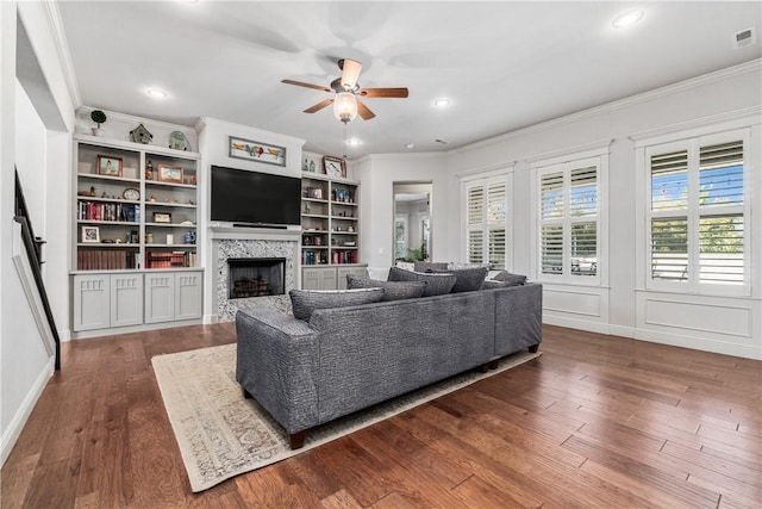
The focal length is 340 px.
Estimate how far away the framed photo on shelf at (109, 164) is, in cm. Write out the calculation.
Opposite edges: (97, 165), (122, 165)
Physical size ≈ 34.9 cm
Apparent size = 122 - 97 = 25 px
Depth = focal length × physical size / apparent size = 340 × 34.9 / 25 = 474.6 cm
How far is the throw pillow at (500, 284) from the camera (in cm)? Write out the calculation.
Opposite edges: (482, 285), (520, 285)
Physical size ≈ 36.9 cm
Apparent size = 520 - 482 = 38 px
Depth = focal length × physical size / apparent size = 340 × 36.9 / 38 = 330.2 cm
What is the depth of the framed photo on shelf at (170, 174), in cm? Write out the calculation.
Opposite edges: (157, 172), (183, 175)
Physical size ≈ 38.7 cm
Apparent size = √((183 - 157)² + (175 - 172)²) = 26 px
Depth = focal length × physical size / apparent size = 340 × 38.7 / 26 = 506.1 cm
